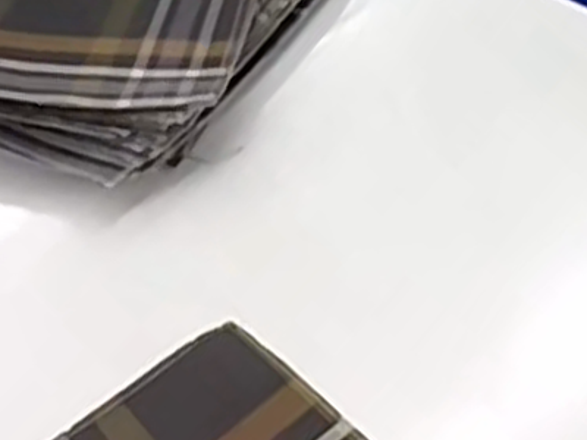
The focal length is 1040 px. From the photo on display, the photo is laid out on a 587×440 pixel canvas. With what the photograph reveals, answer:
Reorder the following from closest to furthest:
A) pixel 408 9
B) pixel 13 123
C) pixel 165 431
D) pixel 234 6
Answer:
pixel 165 431 → pixel 13 123 → pixel 234 6 → pixel 408 9

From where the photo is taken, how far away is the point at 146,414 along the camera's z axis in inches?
16.49

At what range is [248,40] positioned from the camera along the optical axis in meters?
0.540

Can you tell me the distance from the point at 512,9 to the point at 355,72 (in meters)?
0.123

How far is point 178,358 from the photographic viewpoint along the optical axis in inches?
17.06

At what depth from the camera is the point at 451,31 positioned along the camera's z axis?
64.0 centimetres

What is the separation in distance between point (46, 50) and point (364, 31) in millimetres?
191

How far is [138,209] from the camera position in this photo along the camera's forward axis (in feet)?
1.627

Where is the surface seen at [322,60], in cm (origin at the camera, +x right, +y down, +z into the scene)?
(1.6, -9.1, 59.0)

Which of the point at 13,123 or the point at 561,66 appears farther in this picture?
the point at 561,66

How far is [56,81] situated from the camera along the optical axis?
51.3cm

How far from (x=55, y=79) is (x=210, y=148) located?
8.5cm

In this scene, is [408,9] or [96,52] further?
[408,9]

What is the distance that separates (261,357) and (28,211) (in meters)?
0.136

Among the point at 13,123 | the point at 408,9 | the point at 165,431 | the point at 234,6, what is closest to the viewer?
the point at 165,431

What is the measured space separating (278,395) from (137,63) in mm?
195

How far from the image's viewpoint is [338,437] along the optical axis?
0.410 m

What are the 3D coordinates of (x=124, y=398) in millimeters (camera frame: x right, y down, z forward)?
(-68, 71, 422)

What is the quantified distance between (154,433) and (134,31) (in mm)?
228

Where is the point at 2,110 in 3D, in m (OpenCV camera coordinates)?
(-0.142, -0.053, 0.504)

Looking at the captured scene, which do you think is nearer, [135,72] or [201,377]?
[201,377]

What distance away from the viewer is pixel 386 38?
2.032 feet

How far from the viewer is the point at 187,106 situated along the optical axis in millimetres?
493
